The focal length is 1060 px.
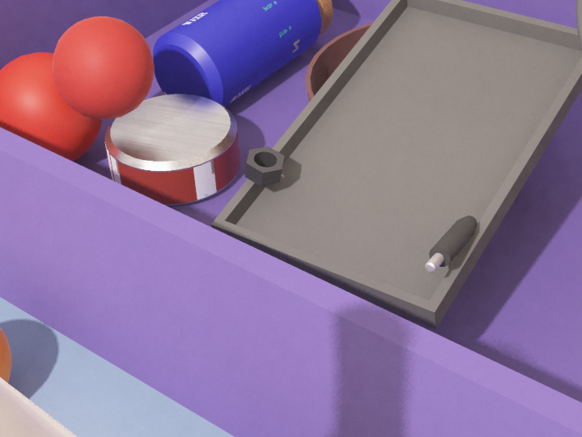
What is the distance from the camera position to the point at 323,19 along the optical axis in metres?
0.788

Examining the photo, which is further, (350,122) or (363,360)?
(350,122)

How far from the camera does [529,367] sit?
0.550 meters

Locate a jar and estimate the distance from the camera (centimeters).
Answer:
(242, 39), 72.4 centimeters

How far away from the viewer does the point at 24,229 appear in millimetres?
549

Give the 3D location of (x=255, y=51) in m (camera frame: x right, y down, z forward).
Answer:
(-0.024, -0.115, 0.731)

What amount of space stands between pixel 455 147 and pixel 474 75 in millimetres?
59

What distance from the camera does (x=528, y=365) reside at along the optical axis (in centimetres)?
55.1

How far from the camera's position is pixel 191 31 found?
71.2cm

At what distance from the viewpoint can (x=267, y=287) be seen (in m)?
0.439

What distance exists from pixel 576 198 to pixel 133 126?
0.282 meters

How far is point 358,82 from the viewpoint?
2.076 feet

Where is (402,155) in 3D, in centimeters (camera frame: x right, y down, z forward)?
(6.2, -3.5, 58.8)

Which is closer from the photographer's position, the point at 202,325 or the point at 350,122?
the point at 202,325

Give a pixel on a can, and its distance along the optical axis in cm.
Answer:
(175, 149), 65.7 cm

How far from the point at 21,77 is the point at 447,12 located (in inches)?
10.56

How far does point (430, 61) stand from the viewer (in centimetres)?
63.6

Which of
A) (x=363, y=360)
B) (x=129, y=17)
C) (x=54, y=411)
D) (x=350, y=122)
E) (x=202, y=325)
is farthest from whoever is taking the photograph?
(x=129, y=17)

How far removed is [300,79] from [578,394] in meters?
0.340

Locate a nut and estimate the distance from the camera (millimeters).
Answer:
(264, 160), 579 millimeters

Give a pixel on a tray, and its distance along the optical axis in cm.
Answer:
(413, 149), 59.0 cm
